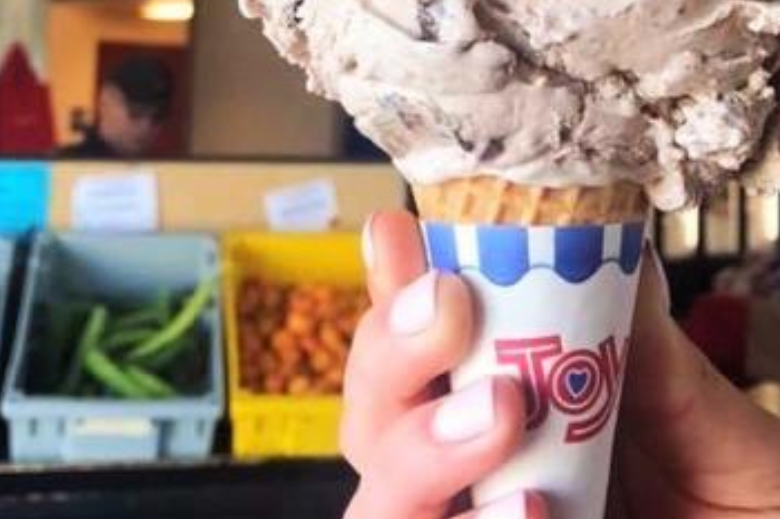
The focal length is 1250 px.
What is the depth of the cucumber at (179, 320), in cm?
232.8
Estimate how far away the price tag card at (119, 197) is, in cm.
252.3
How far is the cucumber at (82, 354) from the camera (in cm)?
224.8
